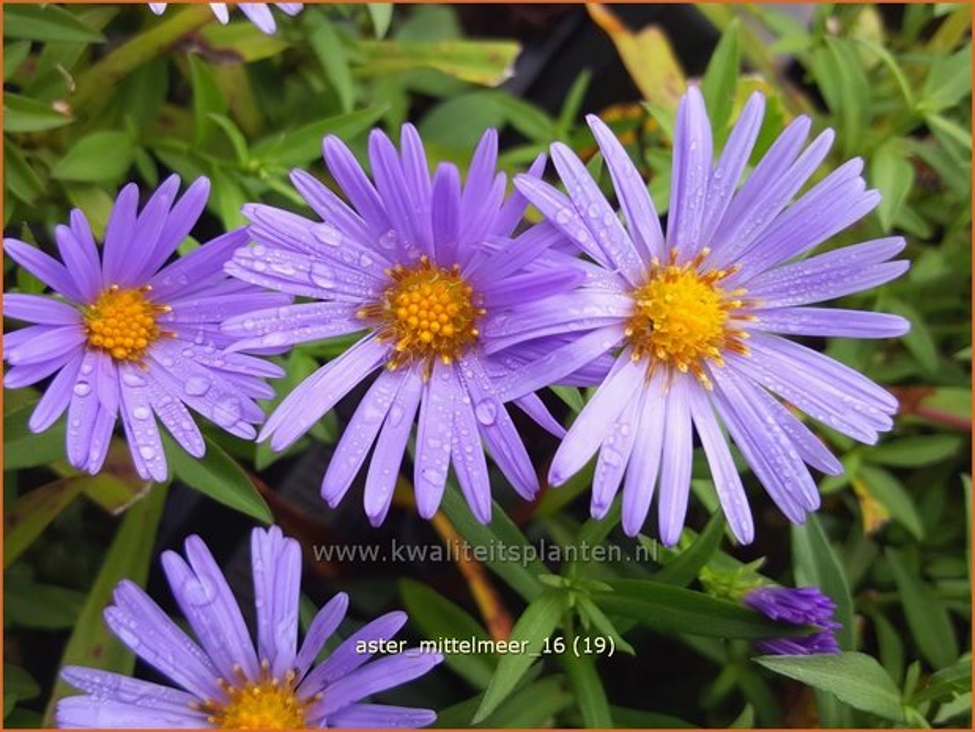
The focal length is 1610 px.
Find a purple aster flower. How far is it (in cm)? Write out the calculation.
Position in the image: (712, 318)
Edges: (674, 542), (753, 95)
Size in the image = sqrt((753 - 674)**2 + (542 - 95)**2) = 454 px
True size ~ 4.1 cm
Depth = focal length * true size / size in the image = 1610 * 4.1 / 454 = 14.5 cm
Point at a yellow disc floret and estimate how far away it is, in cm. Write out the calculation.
Position in the image: (685, 317)
Edges: (674, 252), (706, 386)
Size in the image = sqrt((706 - 674)**2 + (386 - 252)**2) = 138 px
True size ~ 1.3 cm
Depth = focal length * true size / size in the image = 1610 * 1.3 / 138 = 15.2 cm
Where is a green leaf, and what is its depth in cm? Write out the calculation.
Position in the image: (98, 598)
Edges: (48, 724), (158, 485)
Size in the image = sqrt((158 - 48)**2 + (724 - 485)**2) = 263 px
True size ~ 2.8 cm
Depth = focal length * true size / size in the image = 1610 * 2.8 / 263 = 17.1 cm
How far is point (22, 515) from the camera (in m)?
0.17
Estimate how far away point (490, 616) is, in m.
0.17
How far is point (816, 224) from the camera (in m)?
0.14
